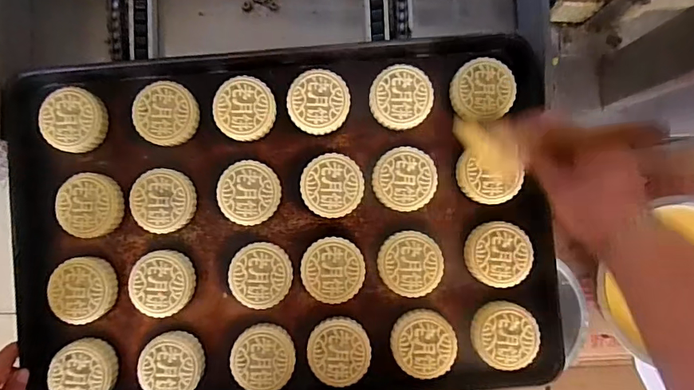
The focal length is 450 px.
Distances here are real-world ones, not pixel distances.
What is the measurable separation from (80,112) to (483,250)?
1.568ft

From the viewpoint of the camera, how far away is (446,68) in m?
0.53

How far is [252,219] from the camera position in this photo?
499mm

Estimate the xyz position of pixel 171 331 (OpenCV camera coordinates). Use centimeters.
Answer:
(-20.0, 15.5, 50.7)

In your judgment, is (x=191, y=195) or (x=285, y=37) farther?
(x=285, y=37)

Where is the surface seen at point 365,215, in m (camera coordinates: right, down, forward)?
(0.021, 0.024, 0.525)

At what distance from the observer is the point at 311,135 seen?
0.53 metres

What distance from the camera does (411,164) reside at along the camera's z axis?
507 millimetres

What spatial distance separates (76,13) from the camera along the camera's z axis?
0.59 metres

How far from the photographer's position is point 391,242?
50.7cm

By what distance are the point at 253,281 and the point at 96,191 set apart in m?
0.20

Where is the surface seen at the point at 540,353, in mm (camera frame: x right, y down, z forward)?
(213, 175, 507)

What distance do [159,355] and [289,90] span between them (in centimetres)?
32.6

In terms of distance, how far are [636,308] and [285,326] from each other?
0.34 metres

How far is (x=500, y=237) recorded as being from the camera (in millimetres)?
509

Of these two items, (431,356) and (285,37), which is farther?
(285,37)

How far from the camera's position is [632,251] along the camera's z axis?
36.1 centimetres

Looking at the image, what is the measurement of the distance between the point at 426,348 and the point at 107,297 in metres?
0.36

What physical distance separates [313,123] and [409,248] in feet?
0.58

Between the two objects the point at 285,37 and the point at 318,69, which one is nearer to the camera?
the point at 318,69

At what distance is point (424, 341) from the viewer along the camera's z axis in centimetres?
50.1
